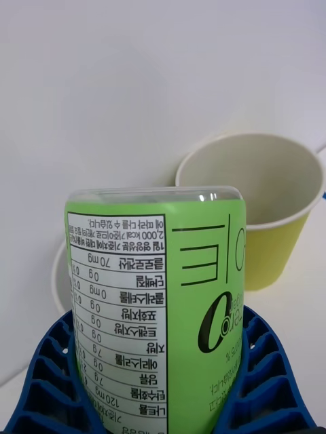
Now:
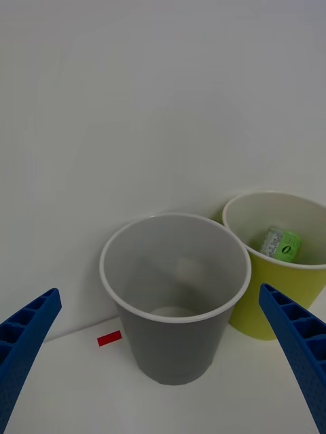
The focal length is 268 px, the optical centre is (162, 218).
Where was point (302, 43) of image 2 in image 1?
out of view
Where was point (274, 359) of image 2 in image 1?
[269, 308]
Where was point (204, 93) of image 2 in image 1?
[104, 55]
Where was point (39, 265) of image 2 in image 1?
out of view
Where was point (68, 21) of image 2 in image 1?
out of view
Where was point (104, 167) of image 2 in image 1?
[19, 183]
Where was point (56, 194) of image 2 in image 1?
out of view
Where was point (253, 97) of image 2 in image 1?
[169, 38]
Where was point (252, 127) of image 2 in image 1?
[181, 75]
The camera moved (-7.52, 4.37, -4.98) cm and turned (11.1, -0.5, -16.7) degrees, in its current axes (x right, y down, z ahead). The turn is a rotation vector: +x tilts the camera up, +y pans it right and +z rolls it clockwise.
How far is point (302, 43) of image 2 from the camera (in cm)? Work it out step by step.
In image 1: out of view, so can't triangulate
Depth ≈ 38.9 cm
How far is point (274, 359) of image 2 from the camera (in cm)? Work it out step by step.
In image 1: (269, 308)
Lens distortion: small
Corrected for the turn = (269, 308) rotated by (-11.1, 0.5, 16.7) degrees = (241, 402)
Parallax in y = 402 - 359 = 43 px
Pixels from centre = 402 - 218 = 184 px
Depth = (focal length × move down - pixels from centre × move ahead) / parallax = (268 × 4.37 - 184 × (-4.98)) / 43 = (1171.16 - (-916.32)) / 43 = 2087.48 / 43 = 48.5 cm
